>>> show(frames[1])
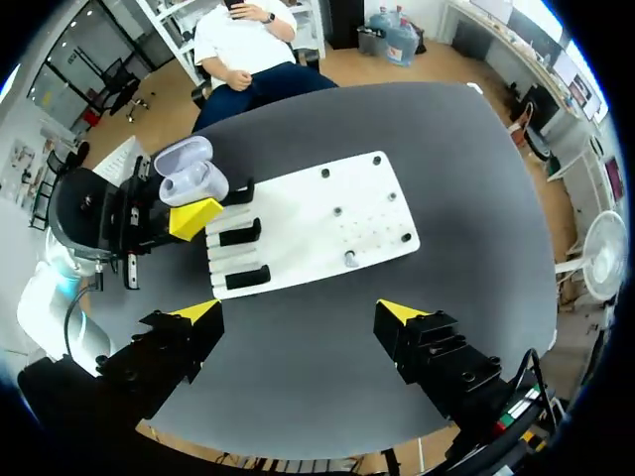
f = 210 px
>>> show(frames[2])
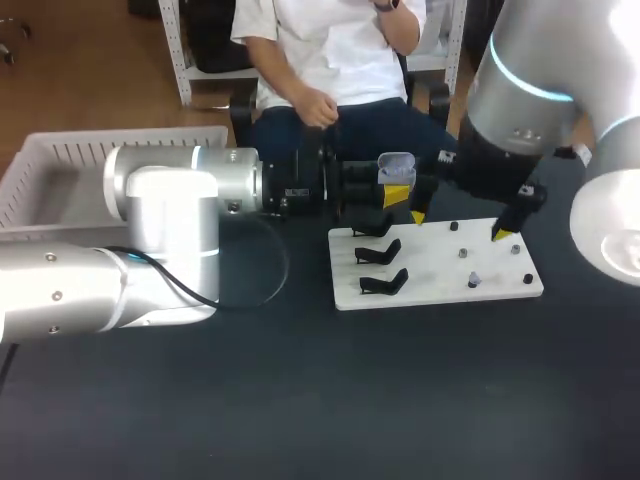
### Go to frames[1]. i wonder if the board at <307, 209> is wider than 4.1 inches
Yes

